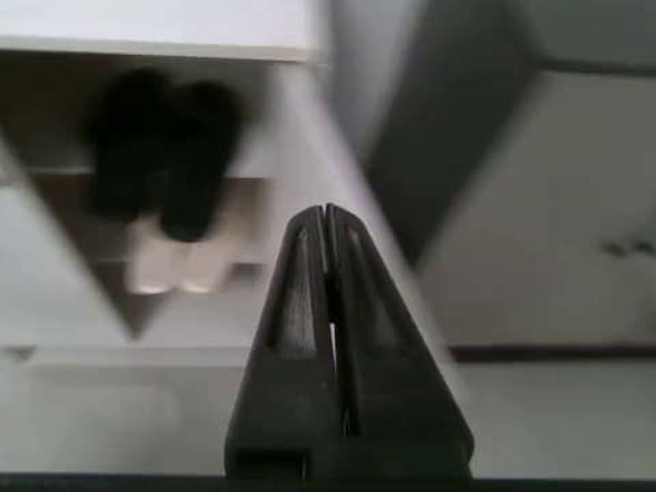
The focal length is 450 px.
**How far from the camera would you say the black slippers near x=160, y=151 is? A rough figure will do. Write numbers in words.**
twenty inches

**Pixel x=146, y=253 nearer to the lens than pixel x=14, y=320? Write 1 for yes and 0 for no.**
1

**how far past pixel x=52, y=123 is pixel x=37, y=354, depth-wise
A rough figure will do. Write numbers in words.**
seventeen inches

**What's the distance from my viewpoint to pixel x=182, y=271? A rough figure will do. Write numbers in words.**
twenty-seven inches

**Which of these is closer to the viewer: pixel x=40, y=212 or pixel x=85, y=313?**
pixel x=40, y=212

